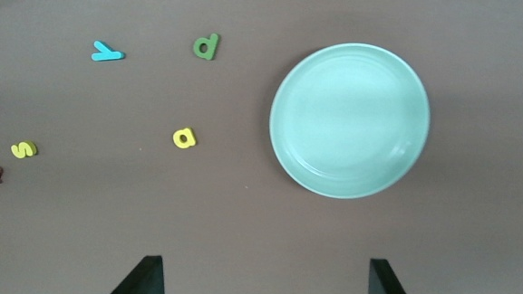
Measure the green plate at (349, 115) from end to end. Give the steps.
True span ≈ 19.8 cm
Edges: (270, 120), (429, 120)
Span in the image = 429 - 270 = 159 px
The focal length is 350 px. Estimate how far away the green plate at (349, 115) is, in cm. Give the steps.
Distance = focal length * true span / span in the image = 350 * 19.8 / 159 = 43.6 cm
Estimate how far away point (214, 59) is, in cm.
42.8
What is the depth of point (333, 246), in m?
0.52
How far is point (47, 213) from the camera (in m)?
0.48
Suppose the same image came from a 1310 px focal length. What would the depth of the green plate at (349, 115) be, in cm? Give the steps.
Distance = focal length * true span / span in the image = 1310 * 19.8 / 159 = 163.1 cm
